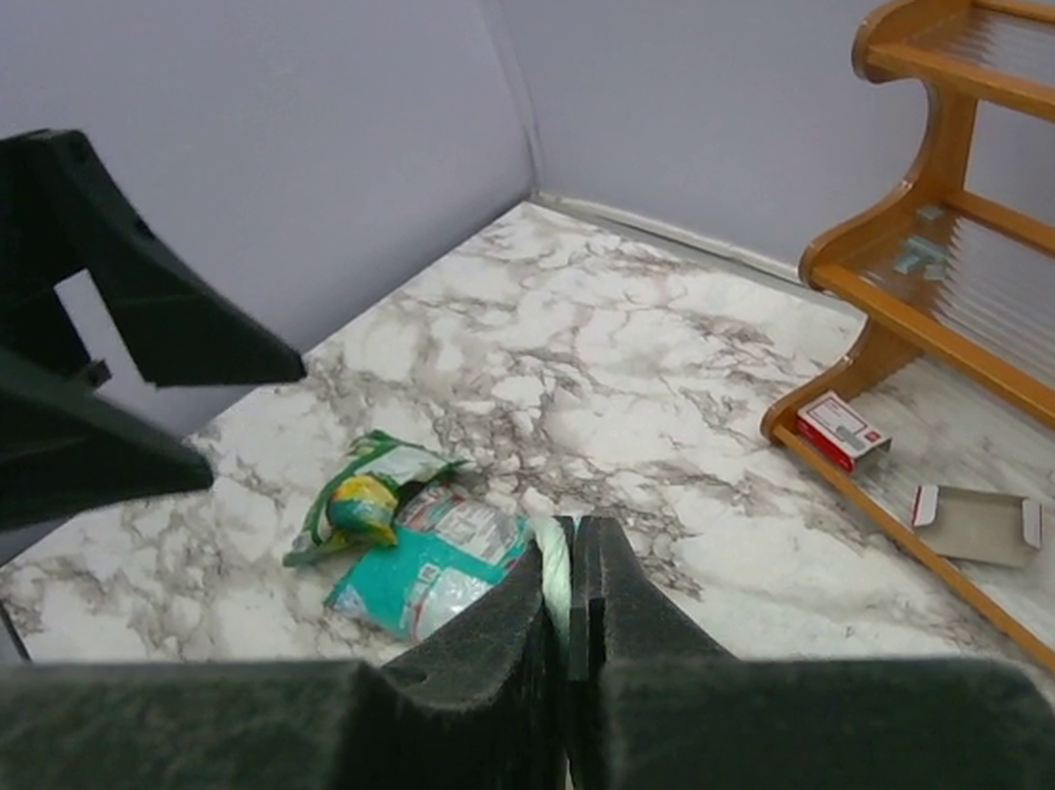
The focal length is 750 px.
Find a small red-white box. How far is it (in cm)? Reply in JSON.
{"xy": [831, 423], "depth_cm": 58.9}
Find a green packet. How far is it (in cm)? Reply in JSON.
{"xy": [353, 509], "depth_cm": 55.8}
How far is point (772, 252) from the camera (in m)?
0.793
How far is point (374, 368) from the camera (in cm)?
79.4
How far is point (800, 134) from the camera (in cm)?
67.6
